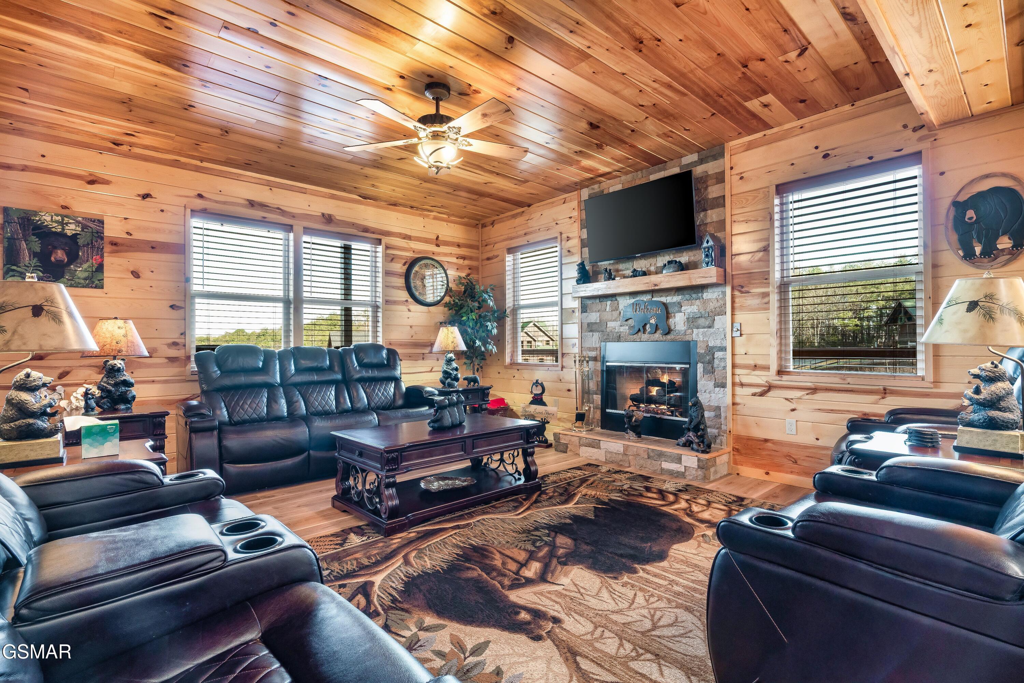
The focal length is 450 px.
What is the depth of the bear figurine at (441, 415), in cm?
333.0
